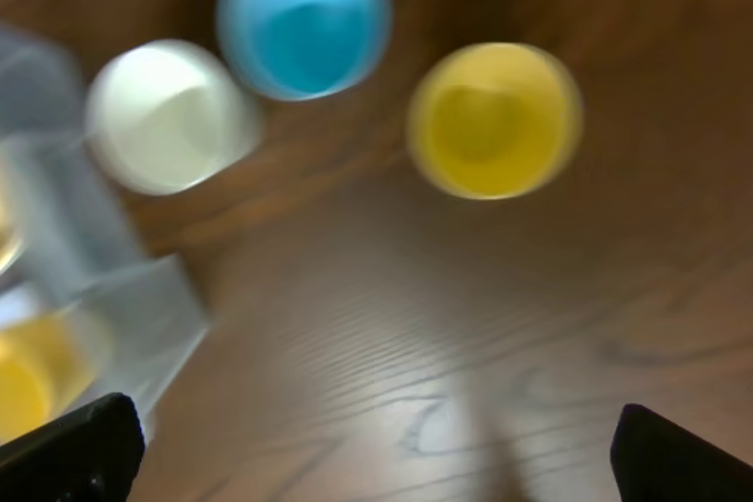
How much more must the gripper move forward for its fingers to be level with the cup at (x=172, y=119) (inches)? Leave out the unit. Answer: 8.8
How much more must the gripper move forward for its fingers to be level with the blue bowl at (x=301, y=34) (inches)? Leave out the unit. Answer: 9.2
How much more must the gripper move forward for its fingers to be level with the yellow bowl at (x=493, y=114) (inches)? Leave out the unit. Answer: 9.0
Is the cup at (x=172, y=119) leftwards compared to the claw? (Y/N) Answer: Y
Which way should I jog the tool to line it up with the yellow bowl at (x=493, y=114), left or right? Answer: right
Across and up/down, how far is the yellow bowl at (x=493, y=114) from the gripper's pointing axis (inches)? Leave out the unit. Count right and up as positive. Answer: 2.8, 1.1
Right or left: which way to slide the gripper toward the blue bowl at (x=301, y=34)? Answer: left
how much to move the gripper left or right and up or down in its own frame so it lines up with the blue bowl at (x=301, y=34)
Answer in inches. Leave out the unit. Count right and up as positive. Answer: -1.6, 2.8
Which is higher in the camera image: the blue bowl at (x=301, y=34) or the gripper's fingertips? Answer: the blue bowl at (x=301, y=34)
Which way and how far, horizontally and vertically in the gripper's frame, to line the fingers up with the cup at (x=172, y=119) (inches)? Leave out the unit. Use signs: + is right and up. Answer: -4.6, 1.0
